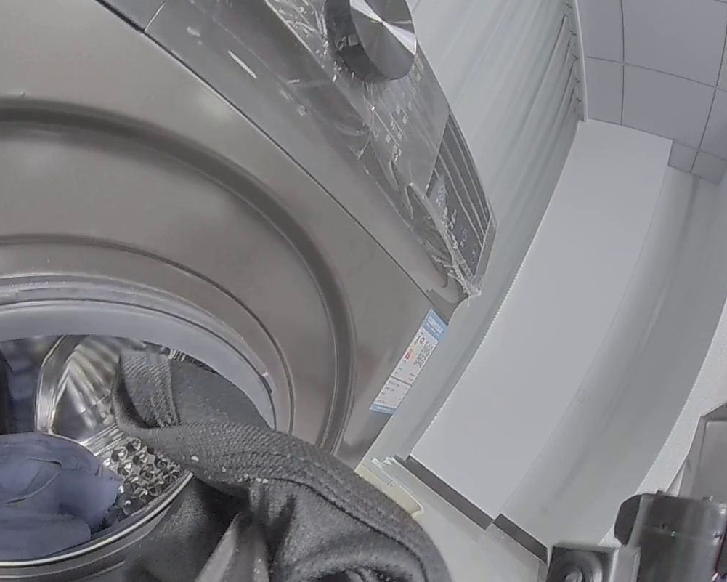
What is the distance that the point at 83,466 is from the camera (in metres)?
0.34

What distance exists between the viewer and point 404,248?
27.5 cm

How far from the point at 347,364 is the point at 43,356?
35.7 cm

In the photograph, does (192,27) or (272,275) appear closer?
(192,27)

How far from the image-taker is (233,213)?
175 millimetres

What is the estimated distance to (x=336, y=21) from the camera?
5.92 inches

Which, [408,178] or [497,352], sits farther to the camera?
[497,352]

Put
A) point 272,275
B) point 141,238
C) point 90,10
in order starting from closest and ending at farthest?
point 90,10 < point 141,238 < point 272,275

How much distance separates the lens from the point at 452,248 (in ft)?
1.02

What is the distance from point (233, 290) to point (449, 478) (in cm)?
244.8

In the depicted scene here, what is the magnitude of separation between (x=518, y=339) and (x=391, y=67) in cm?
244.1

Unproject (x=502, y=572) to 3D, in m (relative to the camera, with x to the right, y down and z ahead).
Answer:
(0.758, 1.345, 1.568)

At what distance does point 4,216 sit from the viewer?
0.10 metres

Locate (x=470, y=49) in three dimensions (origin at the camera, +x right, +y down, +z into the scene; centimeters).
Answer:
(40.4, -82.5, 120.1)

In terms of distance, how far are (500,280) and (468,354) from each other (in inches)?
19.88

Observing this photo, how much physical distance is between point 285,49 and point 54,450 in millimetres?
464

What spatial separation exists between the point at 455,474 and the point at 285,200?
8.079 feet

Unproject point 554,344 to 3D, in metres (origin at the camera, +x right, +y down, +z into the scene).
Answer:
(1.203, 0.316, 2.299)

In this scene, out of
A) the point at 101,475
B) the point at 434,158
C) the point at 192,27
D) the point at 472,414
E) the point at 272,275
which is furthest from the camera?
the point at 472,414

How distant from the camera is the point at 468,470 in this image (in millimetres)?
2226

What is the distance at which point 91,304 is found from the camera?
0.13 metres

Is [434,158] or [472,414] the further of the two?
[472,414]

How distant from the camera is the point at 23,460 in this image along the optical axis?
0.27m
